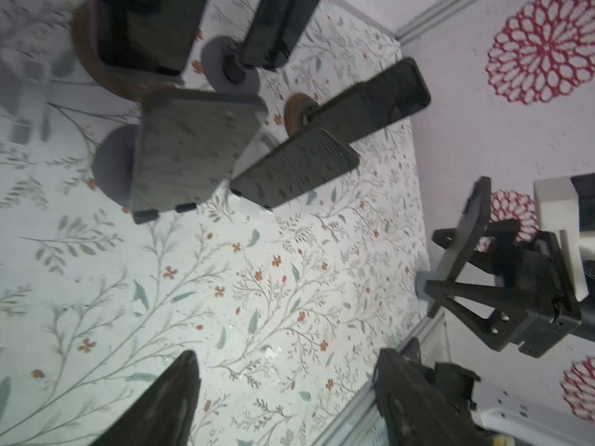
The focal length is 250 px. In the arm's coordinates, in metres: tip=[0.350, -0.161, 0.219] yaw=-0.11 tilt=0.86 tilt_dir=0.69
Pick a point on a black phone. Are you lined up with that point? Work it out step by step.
Black phone: pixel (376, 103)
Going straight down, the gripper lands at: (156, 292)
Gap right in the picture ≈ 0.213 m
Gap up in the picture ≈ 0.215 m
Picture right, in the arm's axes = (cos(yaw), sin(yaw)) = (cos(-0.11), sin(-0.11)) = (0.994, -0.110)
Picture up, in the arm's axes = (-sin(yaw), cos(yaw)) = (0.110, 0.994)
Move = gap right × picture right + gap up × picture up = 0.213 × (0.994, -0.110) + 0.215 × (0.110, 0.994) = (0.235, 0.190) m
Target = tip + move = (0.350, -0.161) + (0.235, 0.190) = (0.585, 0.029) m
Length of the move = √(0.235² + 0.190²) = 0.302 m
Lined up (within 0.02 m)? 0.302 ≥ 0.02, so no
